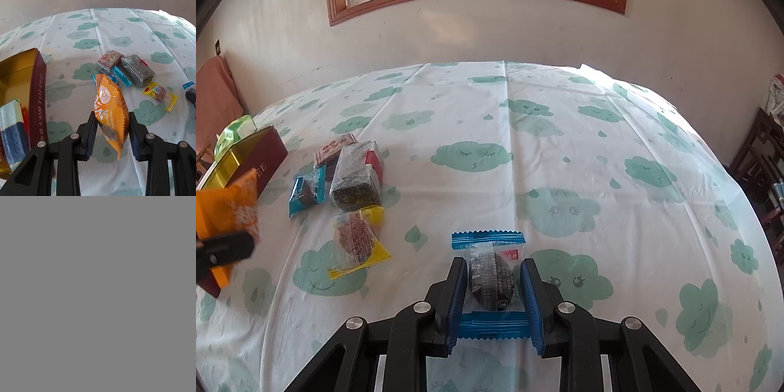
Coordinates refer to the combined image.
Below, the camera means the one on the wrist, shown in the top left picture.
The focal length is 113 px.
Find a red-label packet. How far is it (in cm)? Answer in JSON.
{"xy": [110, 60], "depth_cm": 20.3}
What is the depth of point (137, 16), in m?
0.387
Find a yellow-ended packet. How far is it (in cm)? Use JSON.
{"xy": [161, 95], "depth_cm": 17.3}
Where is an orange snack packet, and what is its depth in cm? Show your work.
Position in the image: (111, 108)
Opposite edges: (97, 120), (128, 110)
Size in pixels = √((128 - 97)² + (120 - 110)²) = 33 px
Physical size ≈ 3.0 cm
Distance from the camera = focal length × physical size / size in pixels = 113 × 3.0 / 33 = 10.3 cm
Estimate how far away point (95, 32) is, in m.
0.297
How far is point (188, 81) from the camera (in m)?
0.224
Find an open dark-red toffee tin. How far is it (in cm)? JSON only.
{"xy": [37, 90], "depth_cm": 15.3}
